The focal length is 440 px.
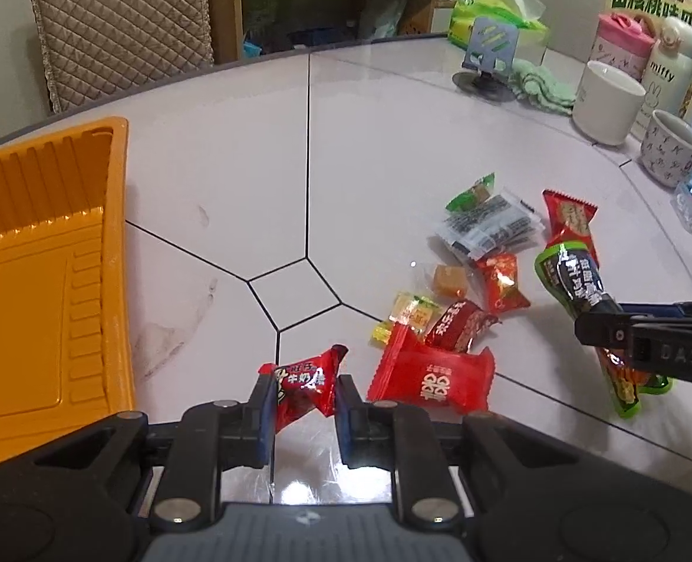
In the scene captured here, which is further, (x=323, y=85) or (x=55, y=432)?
(x=323, y=85)

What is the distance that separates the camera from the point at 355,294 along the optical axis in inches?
11.23

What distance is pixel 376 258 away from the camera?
1.011ft

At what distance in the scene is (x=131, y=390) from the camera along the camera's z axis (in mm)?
157

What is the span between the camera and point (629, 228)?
366mm

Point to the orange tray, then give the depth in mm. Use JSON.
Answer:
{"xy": [6, 282], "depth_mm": 257}

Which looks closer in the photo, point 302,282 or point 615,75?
point 302,282

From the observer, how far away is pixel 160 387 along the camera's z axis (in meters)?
0.228

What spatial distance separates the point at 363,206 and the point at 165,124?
234 millimetres

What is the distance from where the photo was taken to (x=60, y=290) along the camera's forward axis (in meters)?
0.260

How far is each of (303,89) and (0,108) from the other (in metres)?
1.121

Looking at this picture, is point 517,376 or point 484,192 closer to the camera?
point 517,376

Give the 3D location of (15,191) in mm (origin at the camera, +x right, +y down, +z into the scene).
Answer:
(-264, -73, 275)

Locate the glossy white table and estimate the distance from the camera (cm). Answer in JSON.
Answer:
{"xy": [230, 188], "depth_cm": 34.5}

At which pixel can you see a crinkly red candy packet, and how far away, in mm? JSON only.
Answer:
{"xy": [304, 382], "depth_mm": 152}

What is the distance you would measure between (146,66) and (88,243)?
862mm

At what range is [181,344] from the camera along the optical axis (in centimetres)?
24.8

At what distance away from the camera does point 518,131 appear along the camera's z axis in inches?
18.05

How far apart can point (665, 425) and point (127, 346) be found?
33.2 centimetres

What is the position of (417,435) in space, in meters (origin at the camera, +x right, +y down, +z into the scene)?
(0.016, 0.033, 0.090)
